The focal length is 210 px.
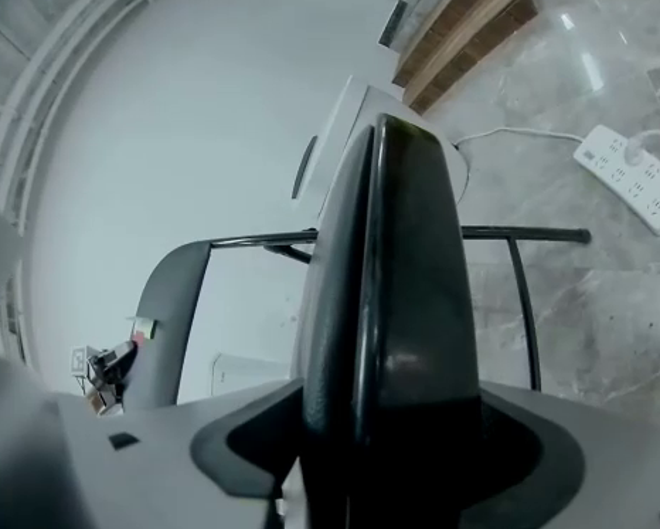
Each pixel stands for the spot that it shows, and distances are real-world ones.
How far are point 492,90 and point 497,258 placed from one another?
656mm

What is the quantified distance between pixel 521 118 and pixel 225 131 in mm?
1402

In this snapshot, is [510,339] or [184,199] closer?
[510,339]

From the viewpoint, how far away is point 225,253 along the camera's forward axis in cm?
114.8

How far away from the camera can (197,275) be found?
424 millimetres

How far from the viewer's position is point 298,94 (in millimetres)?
1177

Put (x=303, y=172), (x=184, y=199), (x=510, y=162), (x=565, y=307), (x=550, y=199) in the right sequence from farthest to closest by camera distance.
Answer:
(x=184, y=199) → (x=303, y=172) → (x=510, y=162) → (x=550, y=199) → (x=565, y=307)

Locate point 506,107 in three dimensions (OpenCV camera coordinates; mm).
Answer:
(520, -514, 444)

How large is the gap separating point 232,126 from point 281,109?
298 millimetres

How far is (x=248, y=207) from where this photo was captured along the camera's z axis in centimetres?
115.8

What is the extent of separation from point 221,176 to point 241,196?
168 millimetres

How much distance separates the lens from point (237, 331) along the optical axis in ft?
3.801

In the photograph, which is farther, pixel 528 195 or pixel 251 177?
pixel 251 177

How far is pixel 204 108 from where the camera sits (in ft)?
3.628

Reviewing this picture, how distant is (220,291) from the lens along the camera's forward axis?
1.146m

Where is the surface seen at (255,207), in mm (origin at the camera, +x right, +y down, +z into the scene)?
(-409, -306, 1163)

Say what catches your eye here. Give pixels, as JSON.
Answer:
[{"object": "seat", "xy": [388, 290]}]

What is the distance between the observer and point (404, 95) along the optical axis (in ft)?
4.003
